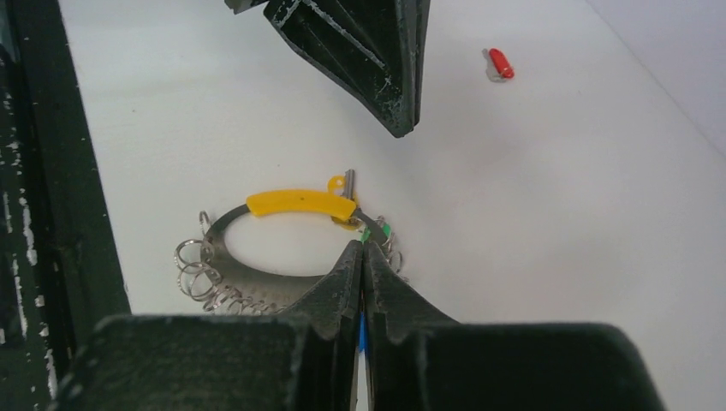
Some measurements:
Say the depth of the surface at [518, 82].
0.439 m

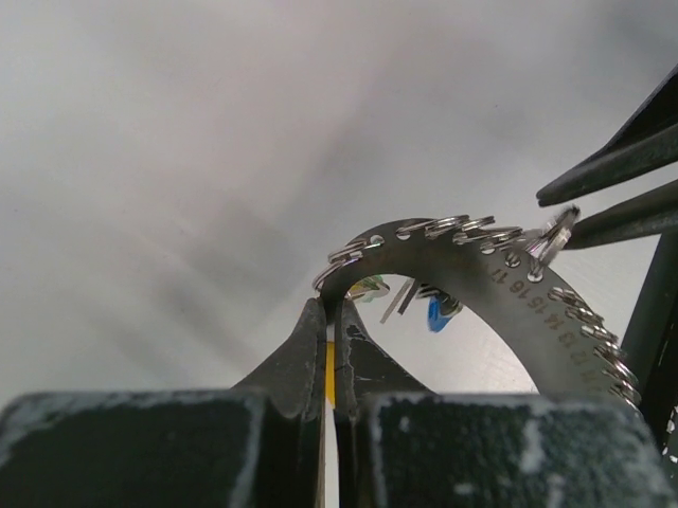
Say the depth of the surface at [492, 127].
0.313 m

